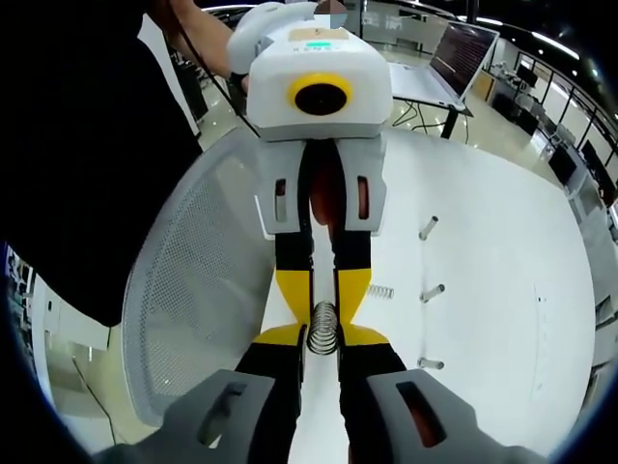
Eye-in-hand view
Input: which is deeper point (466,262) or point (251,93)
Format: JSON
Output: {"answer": "point (466,262)"}
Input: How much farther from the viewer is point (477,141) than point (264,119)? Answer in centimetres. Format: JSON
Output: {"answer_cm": 165.9}
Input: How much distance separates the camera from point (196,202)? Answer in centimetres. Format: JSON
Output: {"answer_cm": 25.0}
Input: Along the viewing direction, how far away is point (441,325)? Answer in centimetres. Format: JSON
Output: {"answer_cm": 25.6}
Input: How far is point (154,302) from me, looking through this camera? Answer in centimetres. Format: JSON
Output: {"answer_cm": 18.2}
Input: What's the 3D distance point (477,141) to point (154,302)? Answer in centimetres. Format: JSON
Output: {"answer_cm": 297.2}
